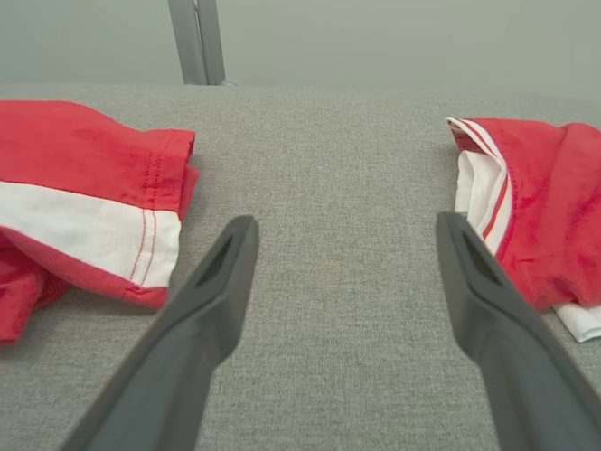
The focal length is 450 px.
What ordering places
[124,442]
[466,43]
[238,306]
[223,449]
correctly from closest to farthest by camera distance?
[124,442]
[238,306]
[223,449]
[466,43]

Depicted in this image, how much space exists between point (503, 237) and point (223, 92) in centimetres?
30.8

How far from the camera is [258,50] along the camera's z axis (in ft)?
2.432

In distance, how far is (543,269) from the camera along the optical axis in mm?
205

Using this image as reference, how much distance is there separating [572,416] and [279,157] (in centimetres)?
27.7

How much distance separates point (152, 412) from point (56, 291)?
178mm

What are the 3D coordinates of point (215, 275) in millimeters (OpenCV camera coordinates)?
(-17, 10, 93)

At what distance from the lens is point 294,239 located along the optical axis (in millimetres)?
256

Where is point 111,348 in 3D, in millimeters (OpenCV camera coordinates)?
(-83, 54, 207)

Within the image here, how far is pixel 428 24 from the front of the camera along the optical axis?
68.9 cm

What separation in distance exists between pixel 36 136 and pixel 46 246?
70 millimetres

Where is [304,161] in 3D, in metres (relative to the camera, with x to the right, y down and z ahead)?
(0.003, -0.046, 0.318)

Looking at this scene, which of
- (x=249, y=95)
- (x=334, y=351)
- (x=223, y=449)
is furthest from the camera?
(x=249, y=95)

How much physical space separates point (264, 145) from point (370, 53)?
477mm

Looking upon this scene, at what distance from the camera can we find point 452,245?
0.094 m

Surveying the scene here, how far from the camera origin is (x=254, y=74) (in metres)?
0.770

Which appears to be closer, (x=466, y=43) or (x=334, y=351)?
(x=334, y=351)

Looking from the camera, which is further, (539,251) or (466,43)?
(466,43)

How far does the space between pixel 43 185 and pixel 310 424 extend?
0.538ft

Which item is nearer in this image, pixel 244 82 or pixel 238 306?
pixel 238 306

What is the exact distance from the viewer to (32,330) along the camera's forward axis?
215mm

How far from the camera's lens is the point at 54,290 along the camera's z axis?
21.8 centimetres

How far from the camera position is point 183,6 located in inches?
27.46
